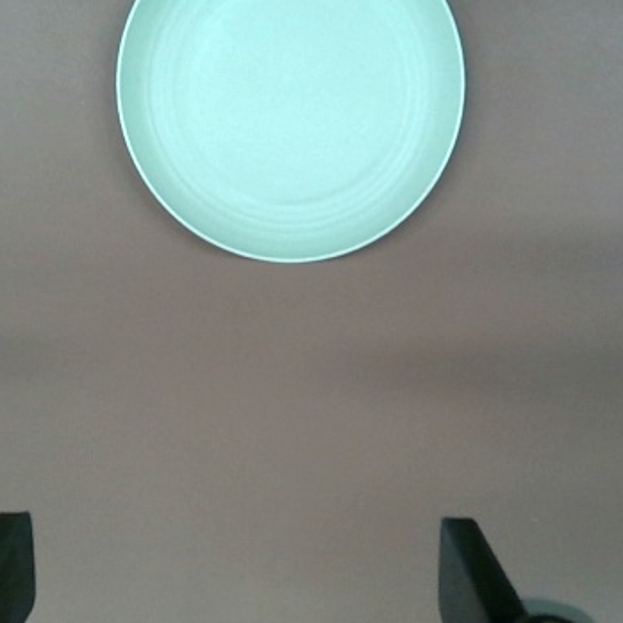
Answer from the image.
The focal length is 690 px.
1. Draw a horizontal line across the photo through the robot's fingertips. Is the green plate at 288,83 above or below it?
above
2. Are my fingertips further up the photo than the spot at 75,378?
no
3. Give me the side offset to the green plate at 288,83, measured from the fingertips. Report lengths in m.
0.014 metres right
